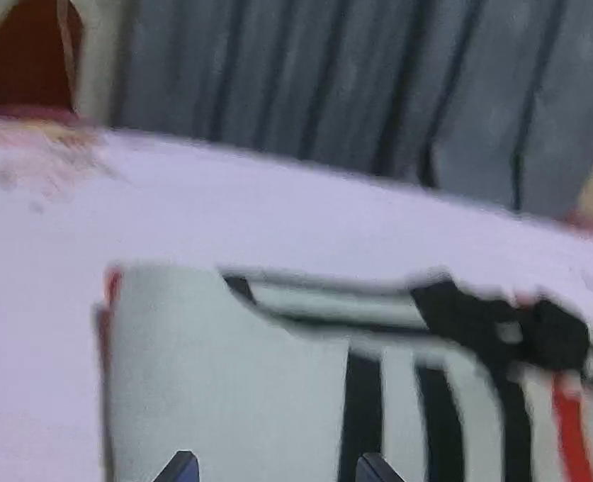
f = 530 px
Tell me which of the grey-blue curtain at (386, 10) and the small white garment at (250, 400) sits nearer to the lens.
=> the small white garment
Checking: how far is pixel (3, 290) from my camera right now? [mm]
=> 246 mm
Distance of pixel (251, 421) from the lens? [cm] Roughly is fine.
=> 20 cm
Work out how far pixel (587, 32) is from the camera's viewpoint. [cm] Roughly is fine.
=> 138 cm
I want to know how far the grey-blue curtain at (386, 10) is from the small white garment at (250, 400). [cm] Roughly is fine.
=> 143 cm
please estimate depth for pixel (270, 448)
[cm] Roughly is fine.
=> 19 cm
